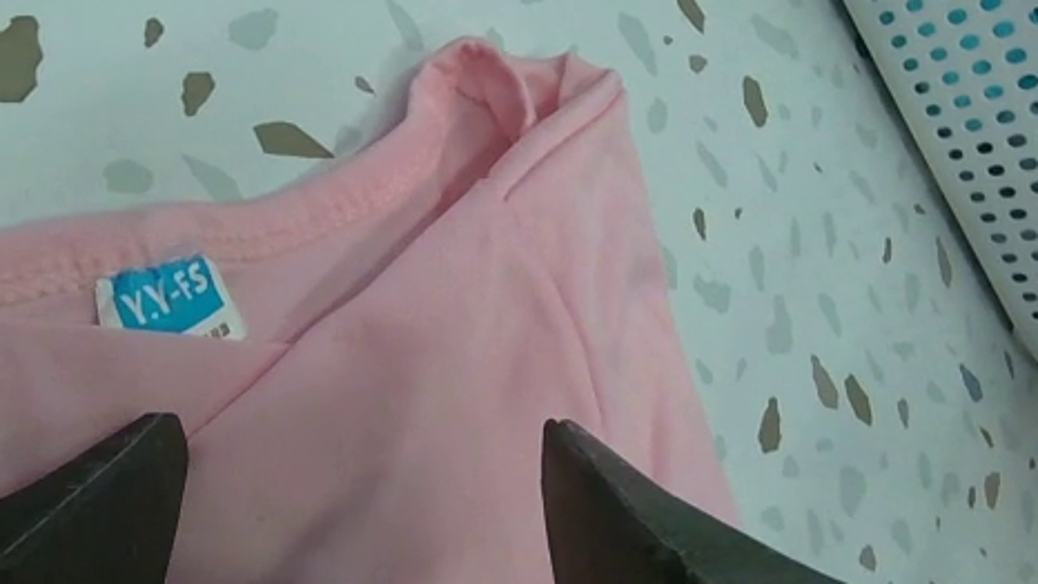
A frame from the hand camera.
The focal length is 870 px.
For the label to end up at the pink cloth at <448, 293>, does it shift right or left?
right
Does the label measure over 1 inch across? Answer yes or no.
No
